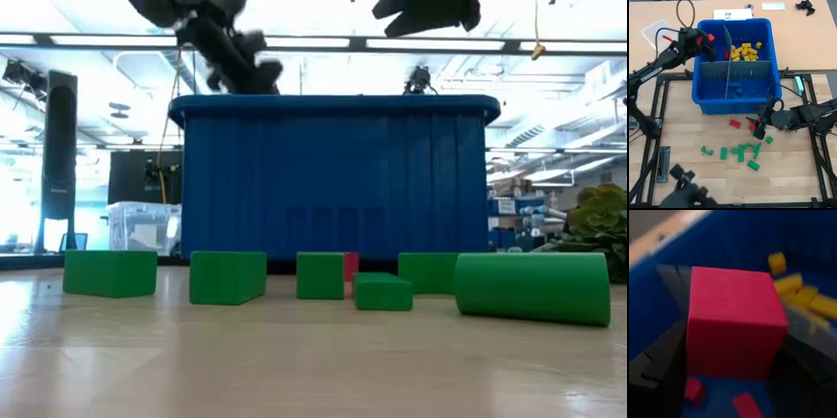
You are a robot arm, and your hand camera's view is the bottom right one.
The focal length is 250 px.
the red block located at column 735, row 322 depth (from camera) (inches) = 3.0
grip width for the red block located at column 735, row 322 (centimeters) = 3.2
